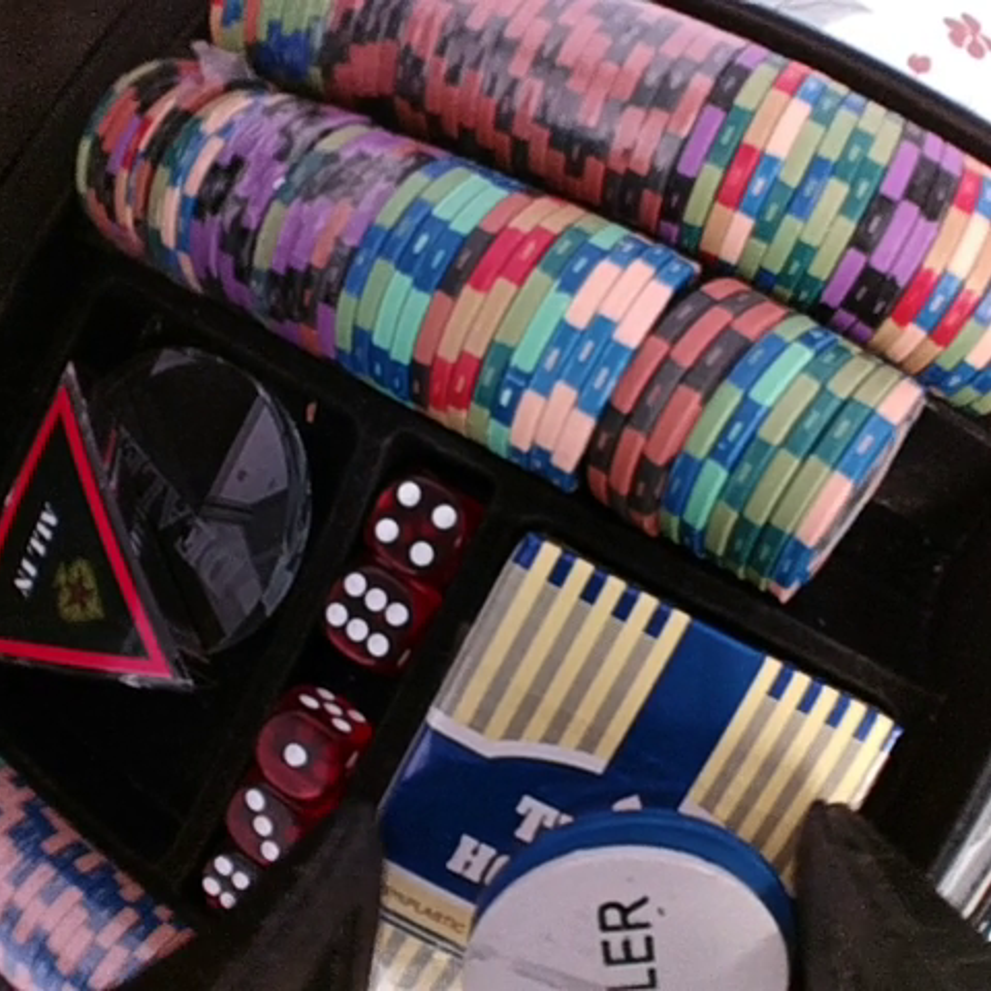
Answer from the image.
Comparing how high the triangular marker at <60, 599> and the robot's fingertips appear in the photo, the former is higher.
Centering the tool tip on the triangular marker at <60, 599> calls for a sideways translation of 10 cm to the left.
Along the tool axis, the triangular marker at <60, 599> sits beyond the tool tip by 2 cm.
